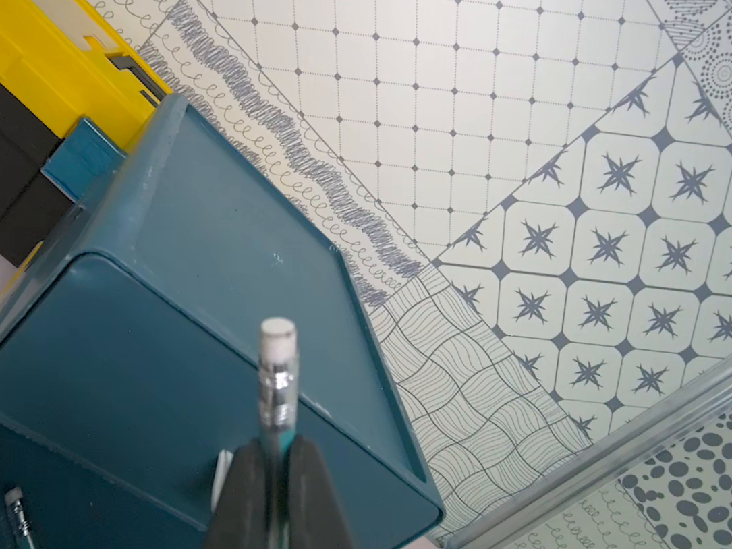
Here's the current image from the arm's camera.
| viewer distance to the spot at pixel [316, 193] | 54.3 cm |
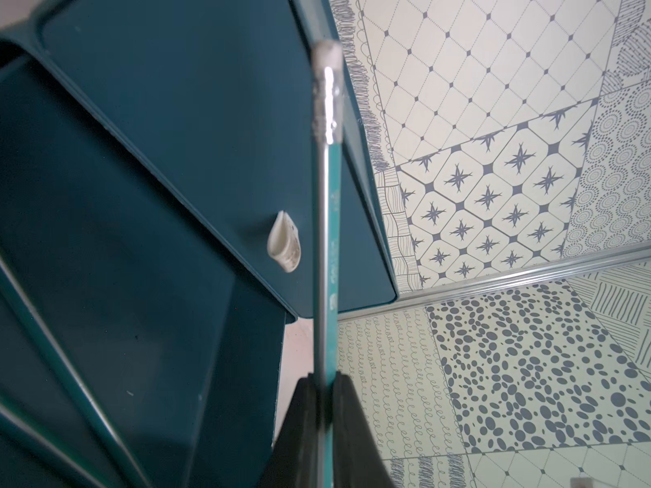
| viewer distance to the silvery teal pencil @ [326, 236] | 7.3 cm |
